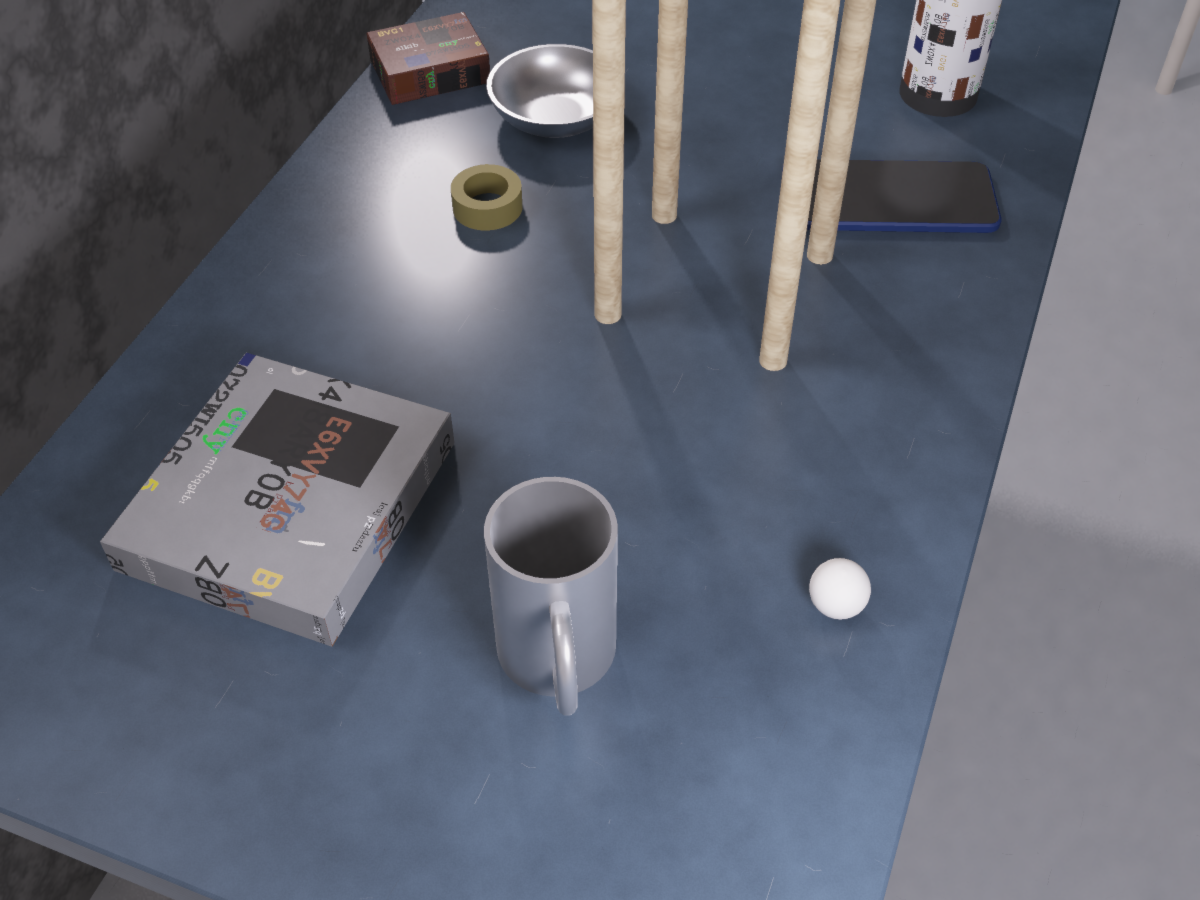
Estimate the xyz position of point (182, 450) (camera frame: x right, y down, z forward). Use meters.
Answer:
(-0.244, 0.000, 0.804)

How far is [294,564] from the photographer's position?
0.751m

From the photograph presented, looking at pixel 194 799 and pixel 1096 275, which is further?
pixel 1096 275

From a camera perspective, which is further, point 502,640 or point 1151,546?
point 1151,546

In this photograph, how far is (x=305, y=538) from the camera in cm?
76.3

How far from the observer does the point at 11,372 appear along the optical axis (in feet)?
3.638

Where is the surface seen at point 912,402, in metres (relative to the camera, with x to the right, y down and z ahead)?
(0.197, -0.030, 0.867)

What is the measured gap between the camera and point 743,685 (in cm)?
73.5

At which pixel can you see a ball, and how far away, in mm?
(840,588), 739 mm

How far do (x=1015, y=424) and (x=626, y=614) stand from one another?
1.274m

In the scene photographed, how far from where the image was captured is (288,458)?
2.625ft

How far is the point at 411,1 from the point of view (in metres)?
1.589

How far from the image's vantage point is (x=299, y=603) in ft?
2.411

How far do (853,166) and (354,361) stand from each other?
394 mm

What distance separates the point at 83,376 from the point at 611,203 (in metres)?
0.592

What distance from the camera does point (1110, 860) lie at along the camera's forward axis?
1494mm

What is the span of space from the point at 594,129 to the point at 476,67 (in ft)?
1.014

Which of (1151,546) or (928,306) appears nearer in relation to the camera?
(928,306)
